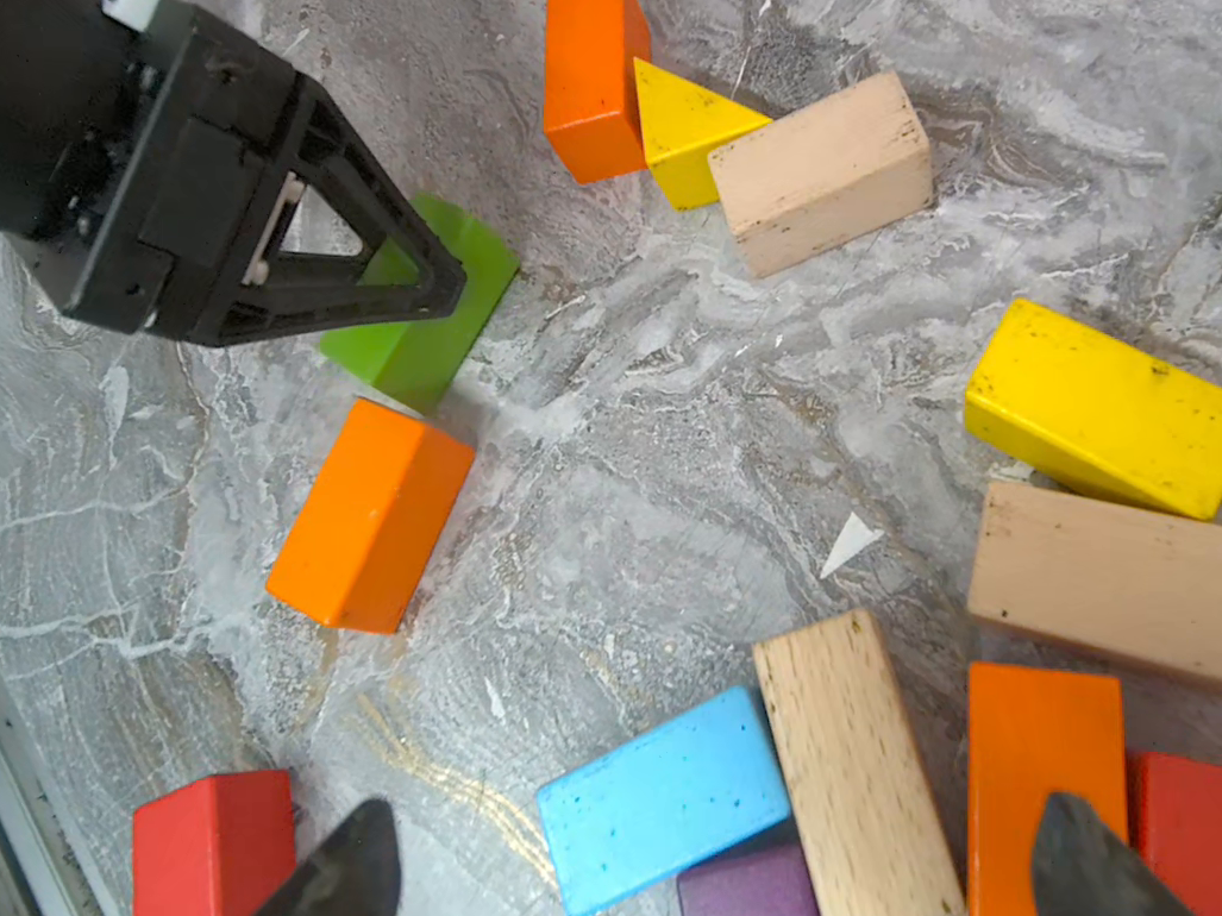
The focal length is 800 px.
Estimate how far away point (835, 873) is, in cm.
16.9
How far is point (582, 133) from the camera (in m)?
0.262
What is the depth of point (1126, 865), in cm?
7.9
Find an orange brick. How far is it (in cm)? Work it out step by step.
Location: (382, 496)
Edges: (310, 493), (430, 550)
Size in pixels = √((430 - 310)² + (550 - 493)²) = 133 px
Physical size ≈ 3.8 cm
Depth = focal length × physical size / size in pixels = 800 × 3.8 / 133 = 22.9 cm
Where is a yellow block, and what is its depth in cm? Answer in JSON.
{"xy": [1136, 432], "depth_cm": 18.2}
